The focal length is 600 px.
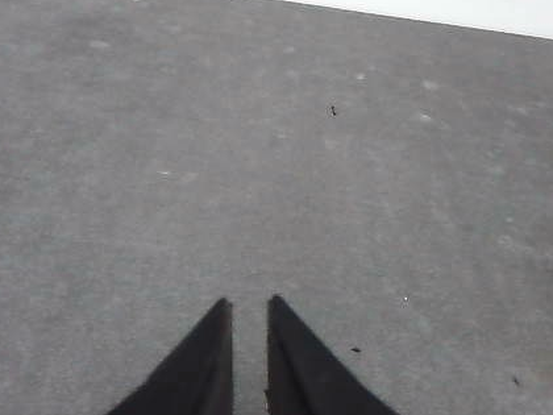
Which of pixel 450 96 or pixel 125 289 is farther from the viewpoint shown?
pixel 450 96

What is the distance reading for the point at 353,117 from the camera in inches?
18.84

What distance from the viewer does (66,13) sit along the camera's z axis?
1.878 ft

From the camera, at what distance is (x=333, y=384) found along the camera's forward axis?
0.291 feet

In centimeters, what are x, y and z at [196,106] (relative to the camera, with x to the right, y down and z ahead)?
(-6.2, -7.8, 45.6)

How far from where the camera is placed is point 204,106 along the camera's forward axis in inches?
18.01

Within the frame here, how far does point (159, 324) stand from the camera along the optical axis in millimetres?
275

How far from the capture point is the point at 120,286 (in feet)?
0.951

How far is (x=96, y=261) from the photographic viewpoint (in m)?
0.301

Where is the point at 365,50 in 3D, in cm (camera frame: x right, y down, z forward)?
(9.1, -16.1, 60.8)

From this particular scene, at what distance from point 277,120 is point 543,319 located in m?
0.229

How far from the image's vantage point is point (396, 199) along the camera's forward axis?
39.0 centimetres

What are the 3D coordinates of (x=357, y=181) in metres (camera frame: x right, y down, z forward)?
(0.054, -0.018, 0.402)

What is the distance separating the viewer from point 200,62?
1.718 feet

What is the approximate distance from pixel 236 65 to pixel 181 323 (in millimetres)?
310

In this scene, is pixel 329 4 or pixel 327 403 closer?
pixel 327 403

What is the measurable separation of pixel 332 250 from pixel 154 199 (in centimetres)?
10.8

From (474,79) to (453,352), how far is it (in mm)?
368

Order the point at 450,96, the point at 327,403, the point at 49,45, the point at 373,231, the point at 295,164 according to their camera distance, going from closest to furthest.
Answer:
the point at 327,403, the point at 373,231, the point at 295,164, the point at 49,45, the point at 450,96

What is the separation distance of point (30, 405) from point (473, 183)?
31.2 centimetres

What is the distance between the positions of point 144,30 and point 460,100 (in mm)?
303

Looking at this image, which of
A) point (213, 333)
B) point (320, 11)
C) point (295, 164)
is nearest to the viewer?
point (213, 333)
